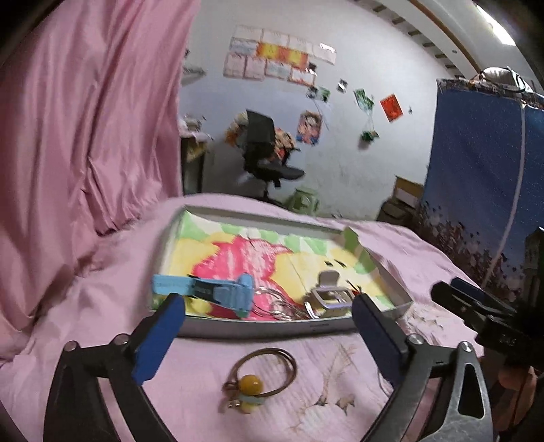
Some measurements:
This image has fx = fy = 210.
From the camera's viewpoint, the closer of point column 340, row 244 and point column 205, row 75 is point column 340, row 244.
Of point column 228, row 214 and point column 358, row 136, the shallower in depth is point column 228, row 214.
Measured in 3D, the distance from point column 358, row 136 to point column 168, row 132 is 2.15 m.
